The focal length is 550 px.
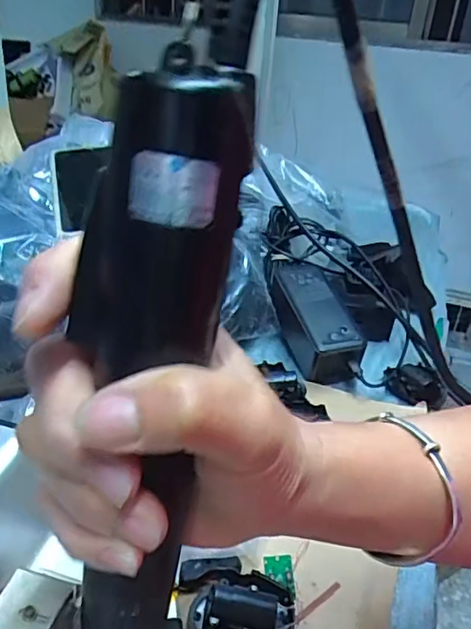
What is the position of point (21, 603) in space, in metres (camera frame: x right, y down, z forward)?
(-0.085, 0.114, 0.214)

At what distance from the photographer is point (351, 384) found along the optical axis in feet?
1.750

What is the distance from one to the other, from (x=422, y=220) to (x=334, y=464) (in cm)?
95.6

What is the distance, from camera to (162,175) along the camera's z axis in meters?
0.138

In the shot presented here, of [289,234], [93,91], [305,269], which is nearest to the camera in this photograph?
[305,269]

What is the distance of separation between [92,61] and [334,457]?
2115 millimetres

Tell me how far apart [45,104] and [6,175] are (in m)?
1.724

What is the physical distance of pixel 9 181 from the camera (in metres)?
0.526

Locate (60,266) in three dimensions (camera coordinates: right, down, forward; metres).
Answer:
(-0.050, -0.013, 0.158)

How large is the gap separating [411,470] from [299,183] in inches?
24.25

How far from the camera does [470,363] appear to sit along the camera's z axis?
185.2 cm

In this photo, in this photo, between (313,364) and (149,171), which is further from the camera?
(313,364)

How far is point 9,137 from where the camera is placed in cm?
92.9

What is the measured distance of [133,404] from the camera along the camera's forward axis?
148 millimetres

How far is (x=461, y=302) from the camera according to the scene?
2.014 meters

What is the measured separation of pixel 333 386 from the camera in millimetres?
533

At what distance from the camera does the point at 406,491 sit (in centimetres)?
23.4

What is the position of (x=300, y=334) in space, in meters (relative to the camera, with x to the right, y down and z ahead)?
(0.064, 0.020, 0.549)

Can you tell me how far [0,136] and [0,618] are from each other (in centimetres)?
87.5

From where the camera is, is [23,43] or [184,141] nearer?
[184,141]

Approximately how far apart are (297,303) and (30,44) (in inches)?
94.90

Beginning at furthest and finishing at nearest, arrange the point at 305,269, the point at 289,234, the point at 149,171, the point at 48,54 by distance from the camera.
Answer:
the point at 48,54 → the point at 289,234 → the point at 305,269 → the point at 149,171

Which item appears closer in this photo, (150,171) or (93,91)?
(150,171)
